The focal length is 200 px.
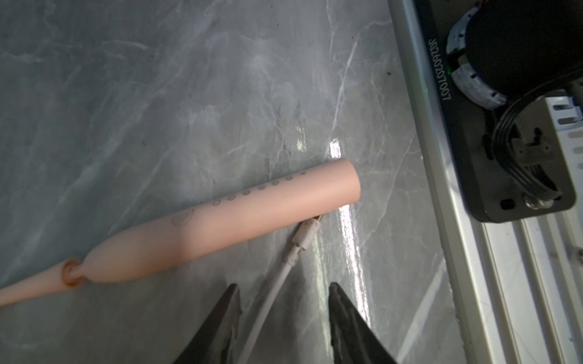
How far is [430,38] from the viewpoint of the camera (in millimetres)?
146

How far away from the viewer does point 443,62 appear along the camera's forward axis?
0.140m

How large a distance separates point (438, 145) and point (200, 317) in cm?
17.8

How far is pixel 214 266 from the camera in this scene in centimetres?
11.5

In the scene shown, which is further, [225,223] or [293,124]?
[293,124]

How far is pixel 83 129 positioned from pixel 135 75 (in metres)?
0.043

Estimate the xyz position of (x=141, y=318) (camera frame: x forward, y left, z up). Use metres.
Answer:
(0.109, 0.076, -0.070)

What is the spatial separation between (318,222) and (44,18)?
20.7 cm

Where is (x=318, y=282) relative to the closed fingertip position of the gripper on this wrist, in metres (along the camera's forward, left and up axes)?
(0.024, -0.019, -0.007)

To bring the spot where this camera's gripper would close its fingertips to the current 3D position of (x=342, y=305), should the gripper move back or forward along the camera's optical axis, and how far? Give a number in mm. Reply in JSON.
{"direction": "back", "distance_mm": 17}

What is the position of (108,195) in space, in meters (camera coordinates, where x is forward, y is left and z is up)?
(0.116, 0.100, -0.009)

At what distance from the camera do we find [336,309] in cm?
8.3

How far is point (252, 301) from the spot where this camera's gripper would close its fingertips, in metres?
0.030

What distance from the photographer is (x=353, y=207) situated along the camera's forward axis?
0.128m

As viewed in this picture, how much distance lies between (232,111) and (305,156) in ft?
0.175

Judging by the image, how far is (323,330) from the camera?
11.6 cm

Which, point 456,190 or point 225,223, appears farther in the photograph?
point 456,190

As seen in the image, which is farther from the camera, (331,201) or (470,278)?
(470,278)

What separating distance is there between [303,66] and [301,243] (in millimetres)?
108

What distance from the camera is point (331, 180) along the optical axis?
0.105 m

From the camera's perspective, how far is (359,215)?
12.7 centimetres

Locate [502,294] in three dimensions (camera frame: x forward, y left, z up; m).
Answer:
(0.129, -0.137, -0.069)

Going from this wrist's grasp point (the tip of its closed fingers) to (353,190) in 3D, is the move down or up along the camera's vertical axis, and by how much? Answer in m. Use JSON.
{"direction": "up", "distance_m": 0.045}

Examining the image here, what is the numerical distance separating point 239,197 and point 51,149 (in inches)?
4.49

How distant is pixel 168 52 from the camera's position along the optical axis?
0.131 meters
